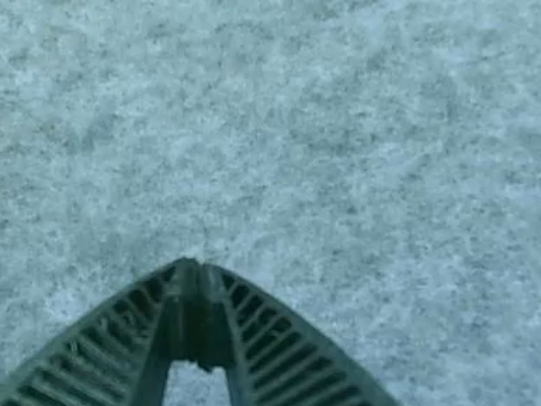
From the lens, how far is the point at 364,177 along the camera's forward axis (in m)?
0.163

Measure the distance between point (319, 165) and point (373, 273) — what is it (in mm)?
31

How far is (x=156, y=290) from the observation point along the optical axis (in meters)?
0.119

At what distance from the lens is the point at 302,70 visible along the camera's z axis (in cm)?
17.3

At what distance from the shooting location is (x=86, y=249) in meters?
0.164

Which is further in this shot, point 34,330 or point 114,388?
point 34,330

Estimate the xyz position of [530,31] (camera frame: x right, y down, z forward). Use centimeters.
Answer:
(6.9, -4.6, 17.0)

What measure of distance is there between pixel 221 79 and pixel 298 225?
48mm

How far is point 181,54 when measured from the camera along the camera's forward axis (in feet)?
0.587

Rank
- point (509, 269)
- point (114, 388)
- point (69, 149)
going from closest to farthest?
point (114, 388) → point (509, 269) → point (69, 149)

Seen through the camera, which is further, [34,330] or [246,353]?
[34,330]

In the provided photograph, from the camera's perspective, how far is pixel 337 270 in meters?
0.157

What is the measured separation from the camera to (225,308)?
11.2 centimetres

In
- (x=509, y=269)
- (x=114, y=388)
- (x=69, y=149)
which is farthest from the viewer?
(x=69, y=149)

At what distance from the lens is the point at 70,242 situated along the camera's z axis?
0.540 ft

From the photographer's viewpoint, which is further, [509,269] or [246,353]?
[509,269]

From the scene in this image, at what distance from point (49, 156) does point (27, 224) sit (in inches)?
0.77

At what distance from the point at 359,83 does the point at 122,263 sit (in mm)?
78

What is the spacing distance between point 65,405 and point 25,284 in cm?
8.1

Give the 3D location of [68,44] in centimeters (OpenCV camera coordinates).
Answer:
(-6.0, -4.7, 18.4)

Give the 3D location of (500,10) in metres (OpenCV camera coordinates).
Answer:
(0.063, -0.052, 0.173)

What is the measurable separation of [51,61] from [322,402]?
5.34 inches

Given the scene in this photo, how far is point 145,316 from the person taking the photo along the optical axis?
0.112 meters
